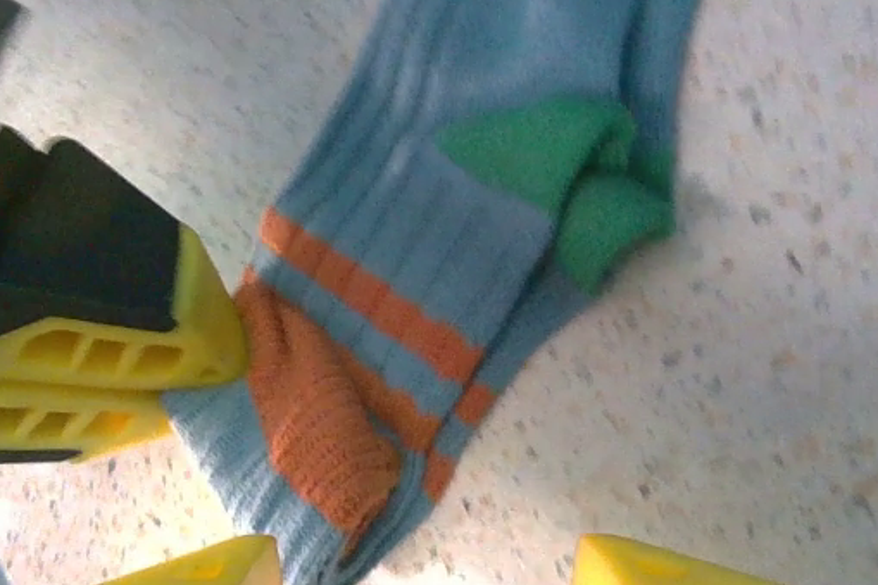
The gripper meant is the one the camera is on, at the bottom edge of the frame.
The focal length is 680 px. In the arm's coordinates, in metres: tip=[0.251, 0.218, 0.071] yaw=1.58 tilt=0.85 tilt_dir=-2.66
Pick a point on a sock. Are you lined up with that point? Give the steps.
Sock: at (449, 209)
Going straight down, the gripper lands at: (558, 546)
Gap right in the image: about -0.018 m
Gap up in the image: about 0.078 m
Image right, in the arm's axes = (cos(yaw), sin(yaw)) = (cos(1.58), sin(1.58)) = (-0.009, 1.000)
Image up, in the arm's axes = (-sin(yaw), cos(yaw)) = (-1.000, -0.009)
Move = gap right * image right + gap up * image up = -0.018 * (-0.009, 1.000) + 0.078 * (-1.000, -0.009) = (-0.078, -0.019) m
Target = tip + move = (0.251, 0.218) + (-0.078, -0.019) = (0.173, 0.199) m
Length of the move = sqrt((-0.078)^2 + (-0.019)^2) = 0.080 m
Lined up (within 0.02 m)? 0.080 >= 0.02, so no
